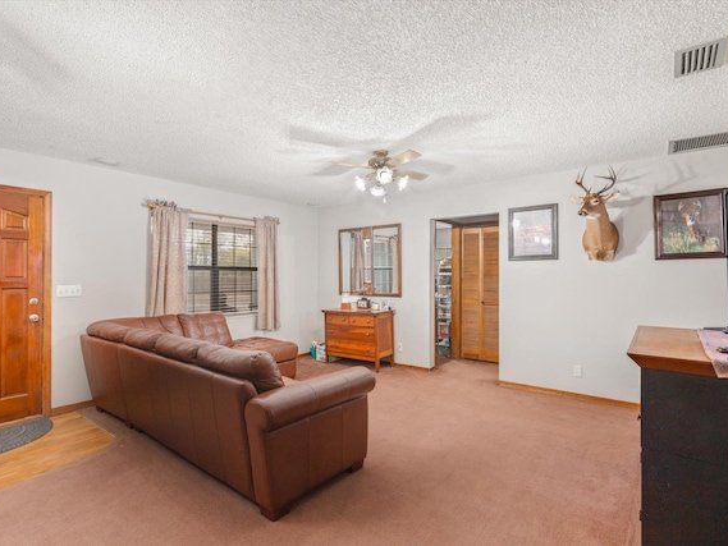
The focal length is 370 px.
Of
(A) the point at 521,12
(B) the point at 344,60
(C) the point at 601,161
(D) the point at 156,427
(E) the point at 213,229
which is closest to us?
(A) the point at 521,12

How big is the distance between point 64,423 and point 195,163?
2.76 m

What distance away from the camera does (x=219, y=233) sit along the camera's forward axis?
16.6 feet

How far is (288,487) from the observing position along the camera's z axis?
80.8 inches

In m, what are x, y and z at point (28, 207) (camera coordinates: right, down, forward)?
(-3.21, -0.63, 3.46)

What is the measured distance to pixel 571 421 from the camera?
3.49 meters

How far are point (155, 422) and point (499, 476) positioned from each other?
2517 mm

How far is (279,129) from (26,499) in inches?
117

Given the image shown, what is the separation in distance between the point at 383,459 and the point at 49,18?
316 centimetres

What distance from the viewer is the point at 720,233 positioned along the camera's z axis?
3467mm

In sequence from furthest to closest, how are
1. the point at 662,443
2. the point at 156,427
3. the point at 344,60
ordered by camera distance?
the point at 156,427
the point at 344,60
the point at 662,443

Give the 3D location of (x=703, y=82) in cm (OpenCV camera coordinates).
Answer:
(203, -114, 230)

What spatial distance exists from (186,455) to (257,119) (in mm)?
2477

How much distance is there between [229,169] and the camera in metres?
4.07

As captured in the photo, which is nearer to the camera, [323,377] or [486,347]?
[323,377]

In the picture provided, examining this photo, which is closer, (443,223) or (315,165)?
(315,165)

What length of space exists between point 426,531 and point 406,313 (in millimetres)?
3626

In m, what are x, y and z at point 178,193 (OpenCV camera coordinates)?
(-2.33, -0.99, 4.58)

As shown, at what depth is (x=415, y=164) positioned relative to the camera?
13.0ft

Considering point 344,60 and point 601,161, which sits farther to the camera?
point 601,161

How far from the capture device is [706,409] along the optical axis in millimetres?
1362

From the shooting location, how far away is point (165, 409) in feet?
8.60

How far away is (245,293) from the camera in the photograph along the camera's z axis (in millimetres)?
5393
